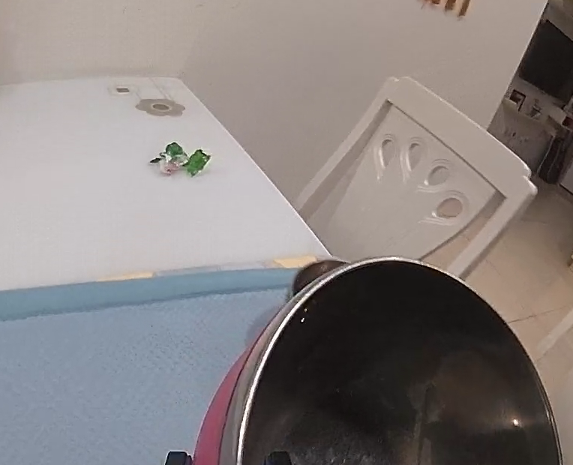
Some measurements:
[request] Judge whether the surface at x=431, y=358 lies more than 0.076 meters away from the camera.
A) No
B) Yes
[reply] B) Yes
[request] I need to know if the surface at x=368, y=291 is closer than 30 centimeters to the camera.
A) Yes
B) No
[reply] A) Yes
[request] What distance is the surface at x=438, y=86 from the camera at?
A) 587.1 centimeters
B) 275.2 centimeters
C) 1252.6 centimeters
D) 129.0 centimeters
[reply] D) 129.0 centimeters
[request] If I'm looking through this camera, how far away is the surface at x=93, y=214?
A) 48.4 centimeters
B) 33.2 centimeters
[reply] A) 48.4 centimeters
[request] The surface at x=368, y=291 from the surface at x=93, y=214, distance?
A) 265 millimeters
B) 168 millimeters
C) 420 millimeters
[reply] C) 420 millimeters
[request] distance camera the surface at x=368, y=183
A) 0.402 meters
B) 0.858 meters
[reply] B) 0.858 meters
